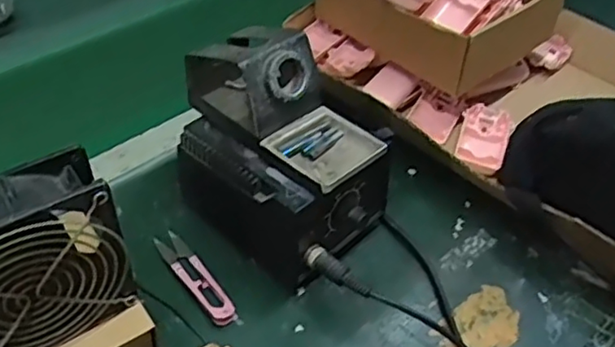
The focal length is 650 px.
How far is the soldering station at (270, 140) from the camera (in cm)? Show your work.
Endpoints: (190, 52), (356, 243)
True size ≈ 20.2 cm
Apparent size = √((356 − 190)² + (243 − 52)²) = 253 px
Distance = focal length × true size ÷ apparent size = 650 × 20.2 ÷ 253 = 51.9 cm
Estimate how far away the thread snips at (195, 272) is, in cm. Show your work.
Endpoints: (168, 231), (236, 320)
True size ≈ 9.1 cm
Apparent size = √((236 − 168)² + (320 − 231)²) = 112 px
Distance = focal length × true size ÷ apparent size = 650 × 9.1 ÷ 112 = 52.8 cm
